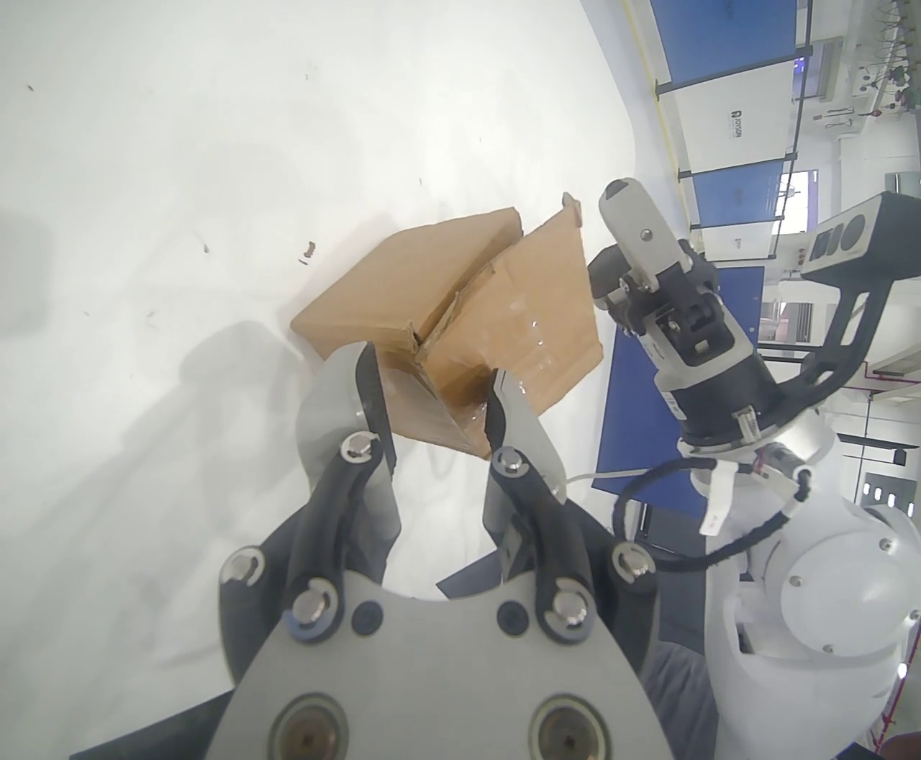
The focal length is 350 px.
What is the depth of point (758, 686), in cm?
17.7
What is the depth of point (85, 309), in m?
0.10
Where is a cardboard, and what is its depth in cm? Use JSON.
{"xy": [452, 301], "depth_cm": 12.5}
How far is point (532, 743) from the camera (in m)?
0.04
